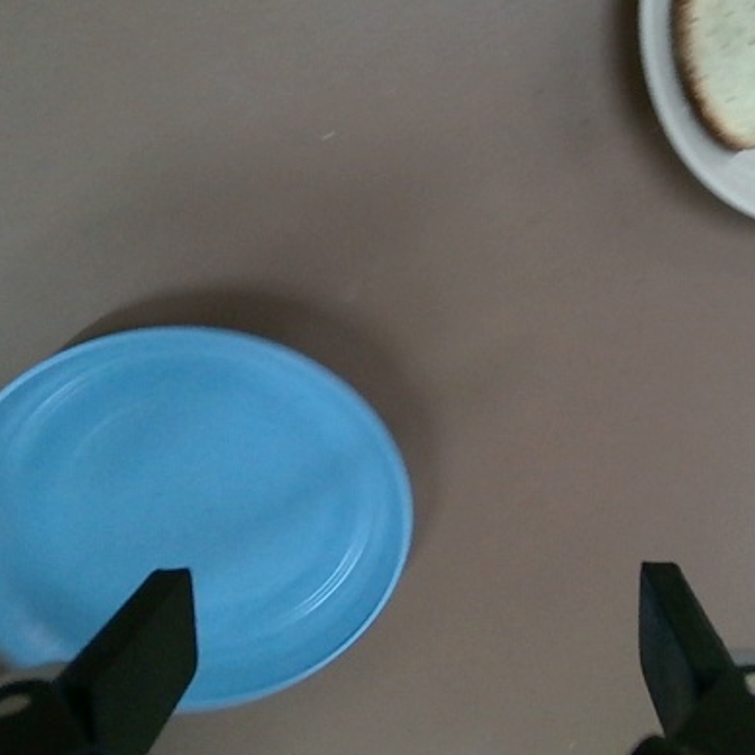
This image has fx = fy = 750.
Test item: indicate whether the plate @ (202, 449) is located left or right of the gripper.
left
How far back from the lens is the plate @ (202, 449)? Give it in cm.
34 cm
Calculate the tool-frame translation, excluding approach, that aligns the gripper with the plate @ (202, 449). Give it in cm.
11 cm left and 2 cm down
